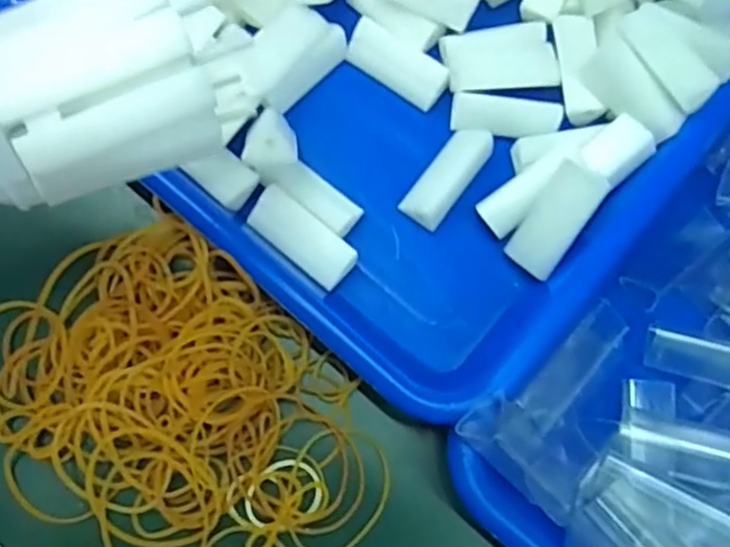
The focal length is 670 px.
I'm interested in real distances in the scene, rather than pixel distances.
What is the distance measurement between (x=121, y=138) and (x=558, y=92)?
0.666ft

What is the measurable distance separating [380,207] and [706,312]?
142 mm

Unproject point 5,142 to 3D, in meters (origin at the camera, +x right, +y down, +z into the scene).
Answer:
(-0.078, -0.028, 0.147)

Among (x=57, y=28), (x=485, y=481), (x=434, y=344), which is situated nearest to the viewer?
(x=57, y=28)

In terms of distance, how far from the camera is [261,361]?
0.27 meters

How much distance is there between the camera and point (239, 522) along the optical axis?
0.851 ft

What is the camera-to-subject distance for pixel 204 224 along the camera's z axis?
0.857 ft

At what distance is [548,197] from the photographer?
0.26m

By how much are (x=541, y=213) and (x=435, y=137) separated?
61 mm

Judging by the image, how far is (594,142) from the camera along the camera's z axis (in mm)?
280

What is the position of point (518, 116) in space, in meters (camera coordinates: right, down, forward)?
(0.066, -0.068, 0.291)

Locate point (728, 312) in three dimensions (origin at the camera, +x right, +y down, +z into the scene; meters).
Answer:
(0.148, 0.016, 0.276)

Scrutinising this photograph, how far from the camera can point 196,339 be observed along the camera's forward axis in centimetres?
25.1

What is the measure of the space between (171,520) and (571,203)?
19.5 centimetres

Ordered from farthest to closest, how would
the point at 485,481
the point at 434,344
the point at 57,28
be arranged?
the point at 434,344 > the point at 485,481 > the point at 57,28

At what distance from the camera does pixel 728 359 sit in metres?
0.27

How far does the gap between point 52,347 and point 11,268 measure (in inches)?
2.26

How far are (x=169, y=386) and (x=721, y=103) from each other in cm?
24.6

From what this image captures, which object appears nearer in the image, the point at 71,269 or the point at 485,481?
the point at 485,481

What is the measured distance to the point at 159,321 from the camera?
0.26 metres

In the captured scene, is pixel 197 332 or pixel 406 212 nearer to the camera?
pixel 197 332

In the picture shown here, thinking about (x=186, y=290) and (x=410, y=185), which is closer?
(x=186, y=290)

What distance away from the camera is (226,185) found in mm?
278
